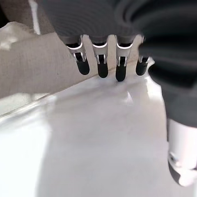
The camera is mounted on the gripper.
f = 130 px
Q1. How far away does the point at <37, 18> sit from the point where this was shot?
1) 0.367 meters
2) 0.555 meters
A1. 2

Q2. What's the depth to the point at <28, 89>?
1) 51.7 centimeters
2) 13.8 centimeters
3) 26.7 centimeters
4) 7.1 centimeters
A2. 3

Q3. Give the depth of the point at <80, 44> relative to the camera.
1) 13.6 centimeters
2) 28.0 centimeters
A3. 1

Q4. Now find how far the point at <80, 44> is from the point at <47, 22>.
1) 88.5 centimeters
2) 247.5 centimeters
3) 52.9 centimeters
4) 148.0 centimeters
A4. 3

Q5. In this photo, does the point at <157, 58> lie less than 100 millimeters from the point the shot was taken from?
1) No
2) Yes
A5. 2

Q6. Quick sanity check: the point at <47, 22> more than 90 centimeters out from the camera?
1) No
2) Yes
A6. 1

